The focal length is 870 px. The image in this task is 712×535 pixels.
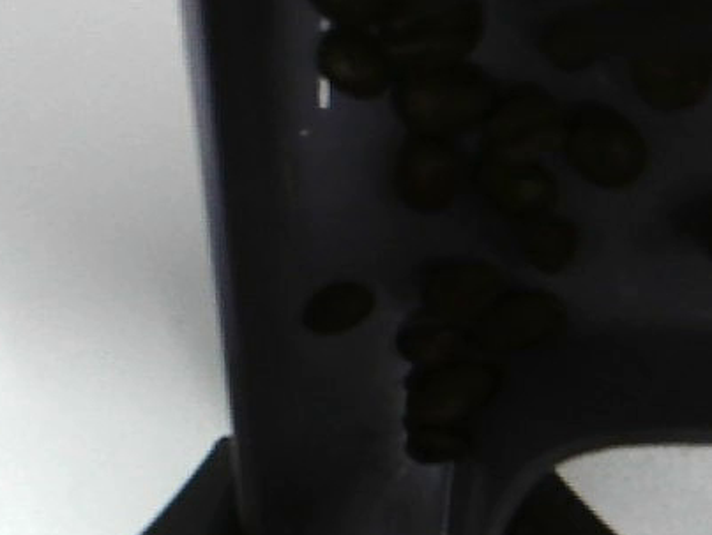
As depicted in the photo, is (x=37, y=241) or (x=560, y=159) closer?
(x=560, y=159)

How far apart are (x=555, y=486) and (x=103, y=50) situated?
8.7cm

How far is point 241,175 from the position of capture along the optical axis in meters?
0.119

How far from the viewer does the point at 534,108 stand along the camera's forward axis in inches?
4.38

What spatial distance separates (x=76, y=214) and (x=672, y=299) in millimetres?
92

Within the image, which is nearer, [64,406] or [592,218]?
[592,218]

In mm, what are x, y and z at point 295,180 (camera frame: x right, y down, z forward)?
(-8, -12, 118)

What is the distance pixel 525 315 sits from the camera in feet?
0.394

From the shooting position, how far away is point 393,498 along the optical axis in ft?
0.432

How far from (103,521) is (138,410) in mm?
31

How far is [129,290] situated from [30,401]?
0.112 ft

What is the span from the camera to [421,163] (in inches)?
4.50

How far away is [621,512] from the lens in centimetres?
14.7

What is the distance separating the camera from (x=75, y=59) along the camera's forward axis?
0.129m

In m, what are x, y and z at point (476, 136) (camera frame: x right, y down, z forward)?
(0.016, -0.017, 0.113)

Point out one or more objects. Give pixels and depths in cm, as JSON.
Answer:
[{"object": "coffee bean", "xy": [523, 189], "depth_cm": 11.4}]

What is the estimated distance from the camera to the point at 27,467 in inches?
6.70
